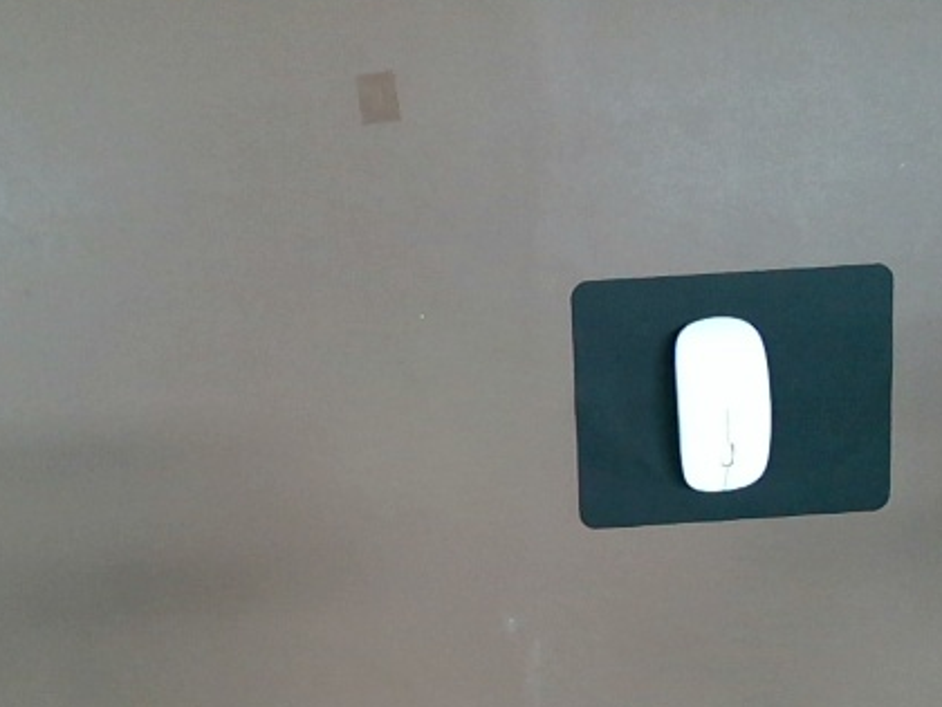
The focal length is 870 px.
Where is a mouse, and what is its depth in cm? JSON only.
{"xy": [723, 375], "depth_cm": 54.5}
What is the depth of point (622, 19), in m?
0.525
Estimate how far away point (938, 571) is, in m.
0.580
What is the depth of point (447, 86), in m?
0.530
